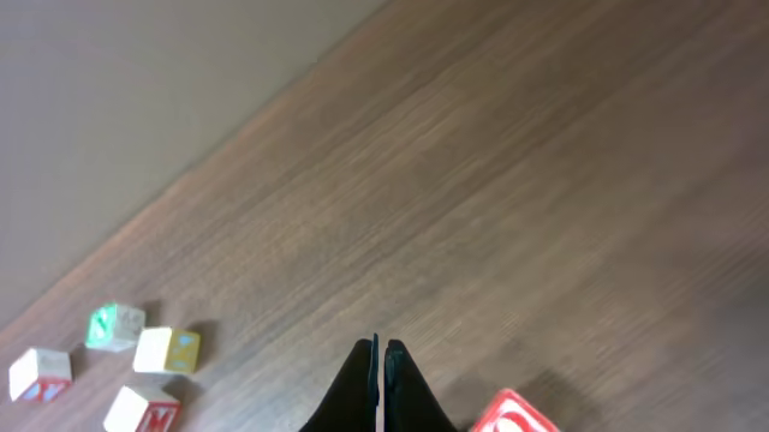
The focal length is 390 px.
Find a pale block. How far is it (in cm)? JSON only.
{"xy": [115, 323], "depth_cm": 32.3}
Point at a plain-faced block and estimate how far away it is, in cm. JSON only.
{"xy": [41, 371], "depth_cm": 33.5}
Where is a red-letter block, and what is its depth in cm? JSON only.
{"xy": [145, 409], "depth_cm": 27.1}
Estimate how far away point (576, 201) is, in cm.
25.0
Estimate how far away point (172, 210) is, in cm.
40.6
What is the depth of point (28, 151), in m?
0.34
